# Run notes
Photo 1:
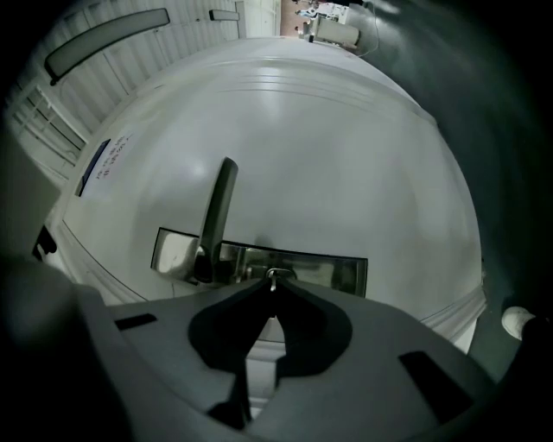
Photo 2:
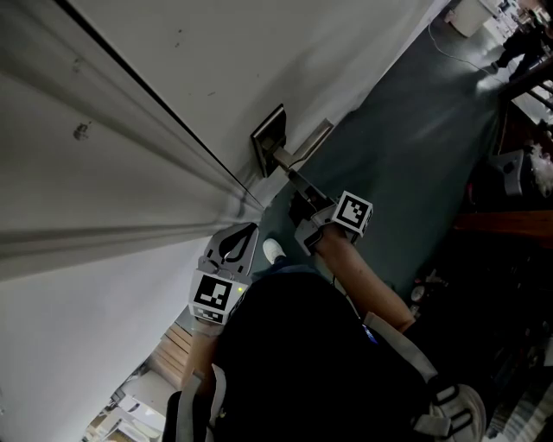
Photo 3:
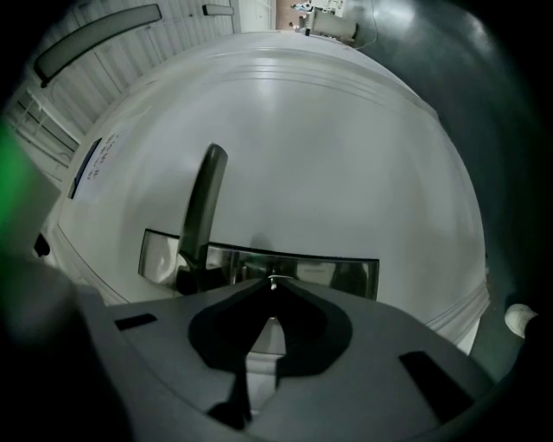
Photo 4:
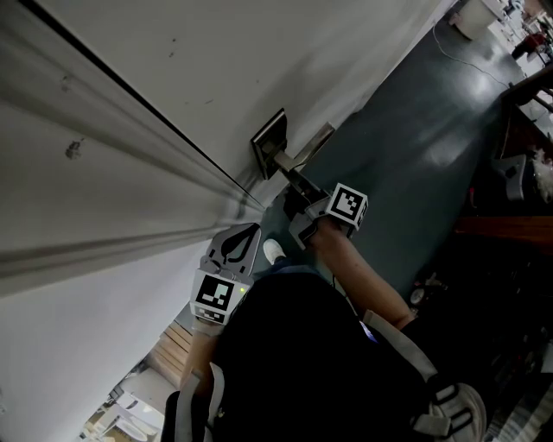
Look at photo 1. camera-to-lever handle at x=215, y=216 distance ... 120 mm
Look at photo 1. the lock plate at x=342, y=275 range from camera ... 164 mm
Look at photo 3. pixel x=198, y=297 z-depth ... 65 mm
